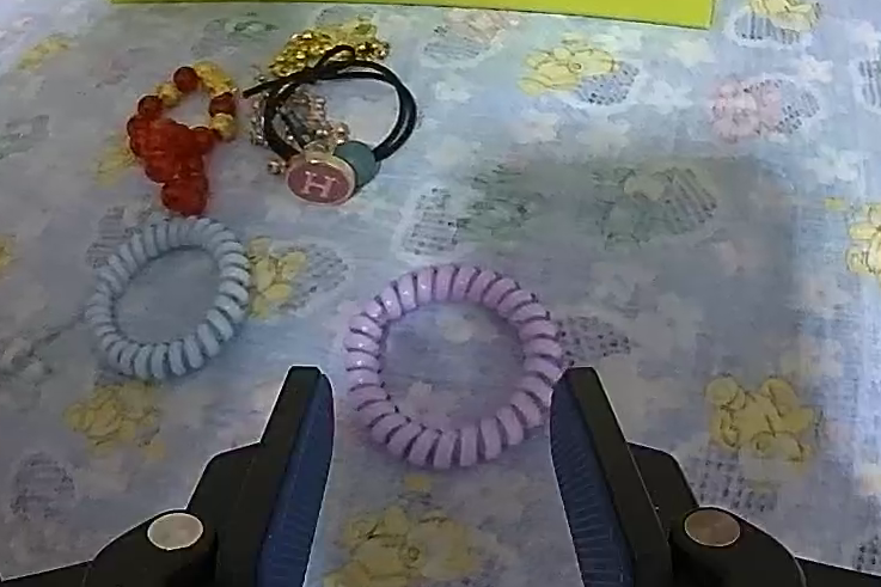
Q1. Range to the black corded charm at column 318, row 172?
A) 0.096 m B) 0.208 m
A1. B) 0.208 m

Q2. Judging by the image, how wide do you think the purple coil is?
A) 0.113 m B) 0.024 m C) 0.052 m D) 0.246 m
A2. C) 0.052 m

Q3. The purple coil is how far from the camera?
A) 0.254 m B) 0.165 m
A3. B) 0.165 m

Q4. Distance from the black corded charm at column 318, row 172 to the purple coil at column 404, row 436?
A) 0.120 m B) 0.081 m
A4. B) 0.081 m

